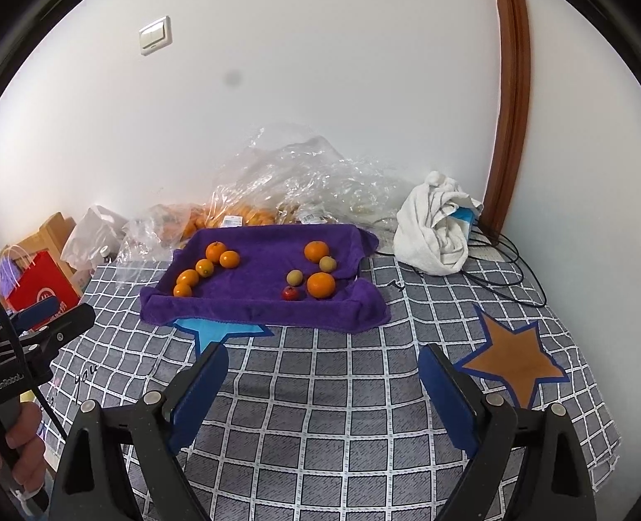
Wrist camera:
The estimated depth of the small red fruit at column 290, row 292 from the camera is 0.36 m.
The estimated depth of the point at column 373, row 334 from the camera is 0.31 m.
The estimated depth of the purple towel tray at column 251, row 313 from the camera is 0.33 m.
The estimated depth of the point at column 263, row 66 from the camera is 0.42 m.
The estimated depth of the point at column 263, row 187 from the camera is 0.55 m.
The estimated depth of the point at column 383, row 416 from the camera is 0.22 m.
